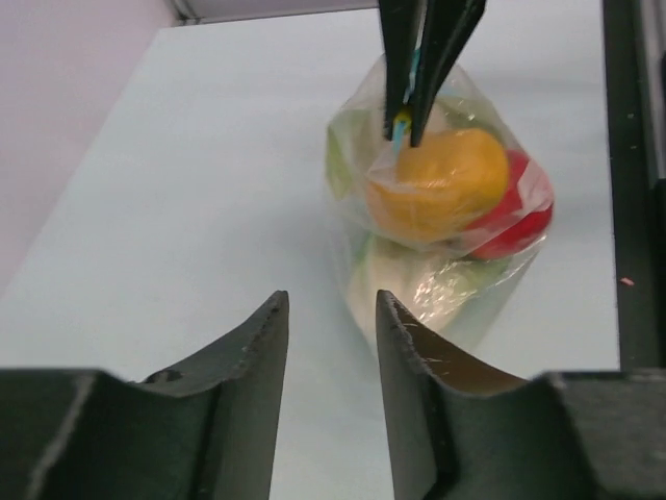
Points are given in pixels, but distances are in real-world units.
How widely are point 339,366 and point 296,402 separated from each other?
52 mm

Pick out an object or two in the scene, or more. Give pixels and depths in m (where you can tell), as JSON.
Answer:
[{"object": "orange fruit", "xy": [437, 182], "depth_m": 0.221}, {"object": "red apple", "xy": [515, 227]}]

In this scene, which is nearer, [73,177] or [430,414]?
[430,414]

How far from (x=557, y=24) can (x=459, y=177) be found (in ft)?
1.383

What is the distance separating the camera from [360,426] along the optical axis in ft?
1.125

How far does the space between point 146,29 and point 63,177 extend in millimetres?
304

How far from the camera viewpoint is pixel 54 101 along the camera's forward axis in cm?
54.3

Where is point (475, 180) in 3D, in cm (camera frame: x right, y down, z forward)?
(7.5, -3.9, 22.5)

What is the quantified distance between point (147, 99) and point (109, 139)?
0.290 ft

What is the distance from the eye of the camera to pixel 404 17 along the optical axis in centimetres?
16.4

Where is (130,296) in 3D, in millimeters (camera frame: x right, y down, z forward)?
(-248, 55, 463)

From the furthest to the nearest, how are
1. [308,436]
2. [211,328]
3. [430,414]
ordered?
[211,328], [308,436], [430,414]

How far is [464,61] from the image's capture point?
0.504 m

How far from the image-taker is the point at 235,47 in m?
0.643

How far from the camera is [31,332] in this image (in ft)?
1.529

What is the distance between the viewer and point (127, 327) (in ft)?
1.457

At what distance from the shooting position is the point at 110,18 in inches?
24.11

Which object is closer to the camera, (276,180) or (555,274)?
(555,274)
